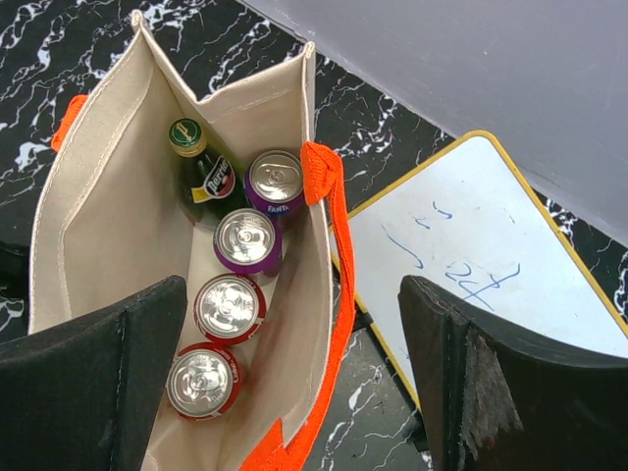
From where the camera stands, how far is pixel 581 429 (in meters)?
0.058

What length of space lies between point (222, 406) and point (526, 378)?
0.302 m

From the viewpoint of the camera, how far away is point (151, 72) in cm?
25.7

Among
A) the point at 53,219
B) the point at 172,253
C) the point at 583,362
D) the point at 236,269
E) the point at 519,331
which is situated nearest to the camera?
the point at 583,362

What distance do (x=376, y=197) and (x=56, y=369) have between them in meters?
0.379

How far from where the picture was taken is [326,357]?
0.199 metres

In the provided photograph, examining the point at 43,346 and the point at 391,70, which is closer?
the point at 43,346

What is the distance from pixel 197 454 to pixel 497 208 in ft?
1.147

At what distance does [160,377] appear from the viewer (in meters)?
0.121

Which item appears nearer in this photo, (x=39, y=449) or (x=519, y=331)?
(x=39, y=449)

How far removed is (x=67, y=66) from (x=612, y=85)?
64.1cm

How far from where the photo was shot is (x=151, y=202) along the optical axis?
0.342 m

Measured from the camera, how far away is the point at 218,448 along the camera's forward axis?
34.2cm

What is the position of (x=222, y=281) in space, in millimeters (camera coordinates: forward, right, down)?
(347, -83, 38)

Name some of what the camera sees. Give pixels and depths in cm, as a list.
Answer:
- orange strap (344, 255): 25.8 cm
- green bottle (196, 162): 33.0 cm

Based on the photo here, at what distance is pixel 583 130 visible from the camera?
42.7cm

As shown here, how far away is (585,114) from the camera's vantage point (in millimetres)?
411

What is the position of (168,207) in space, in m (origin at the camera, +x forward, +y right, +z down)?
(0.387, -0.147, -0.032)
